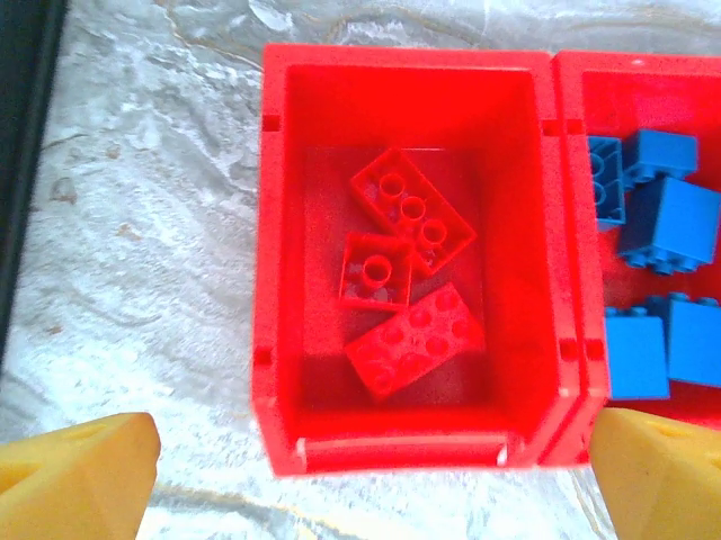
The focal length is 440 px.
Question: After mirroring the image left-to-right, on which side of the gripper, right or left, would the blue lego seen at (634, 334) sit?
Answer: Left.

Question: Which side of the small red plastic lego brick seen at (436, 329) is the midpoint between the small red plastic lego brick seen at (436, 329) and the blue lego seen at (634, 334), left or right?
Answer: Right.

